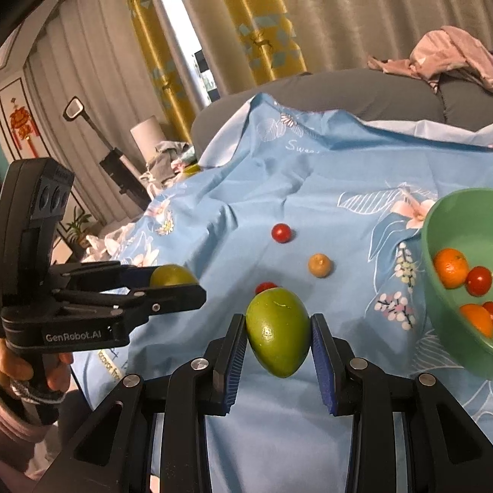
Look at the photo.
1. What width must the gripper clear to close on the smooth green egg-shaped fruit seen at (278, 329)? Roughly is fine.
0.03 m
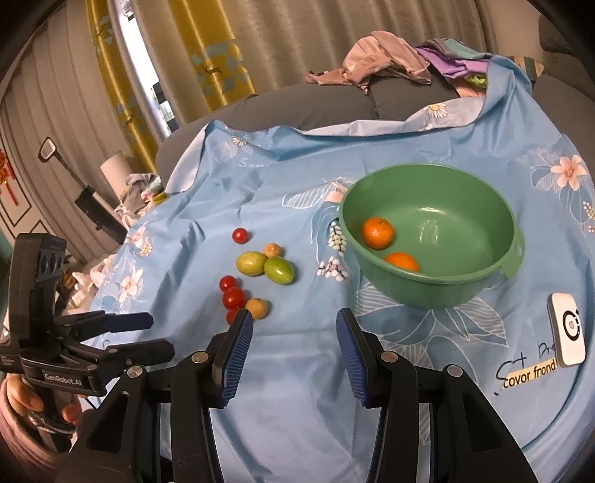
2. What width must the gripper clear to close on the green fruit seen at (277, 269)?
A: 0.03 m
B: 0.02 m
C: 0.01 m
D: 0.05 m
A
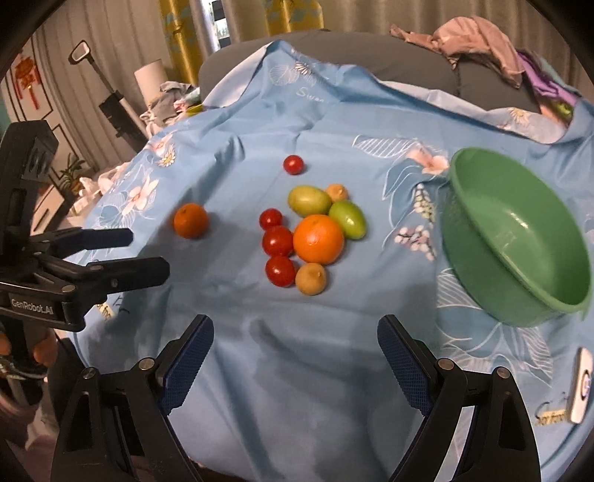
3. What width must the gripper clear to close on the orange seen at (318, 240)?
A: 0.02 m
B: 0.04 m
B
